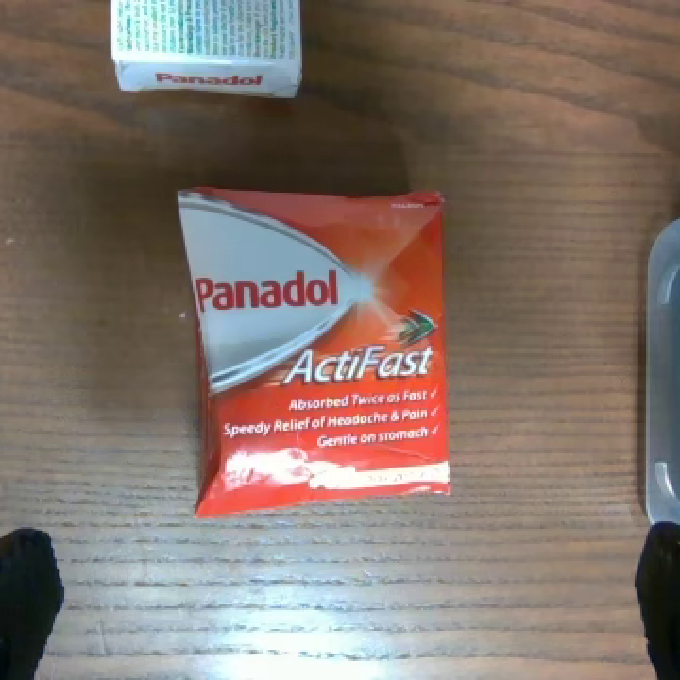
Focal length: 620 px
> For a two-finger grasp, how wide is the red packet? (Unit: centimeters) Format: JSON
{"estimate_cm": 6.3}
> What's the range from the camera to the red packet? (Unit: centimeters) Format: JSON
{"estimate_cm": 15.5}
